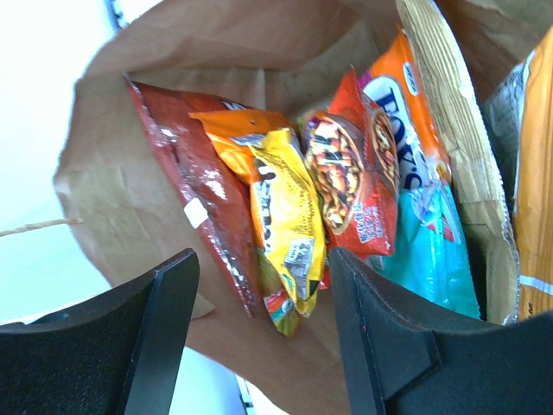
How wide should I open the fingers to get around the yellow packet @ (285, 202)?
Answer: 4.1 cm
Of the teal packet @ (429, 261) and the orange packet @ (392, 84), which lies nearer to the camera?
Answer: the teal packet
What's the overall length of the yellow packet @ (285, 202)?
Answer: 12.0 cm
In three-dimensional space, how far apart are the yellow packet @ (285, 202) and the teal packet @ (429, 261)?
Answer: 8.5 cm
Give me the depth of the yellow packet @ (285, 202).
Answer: 20.5 cm
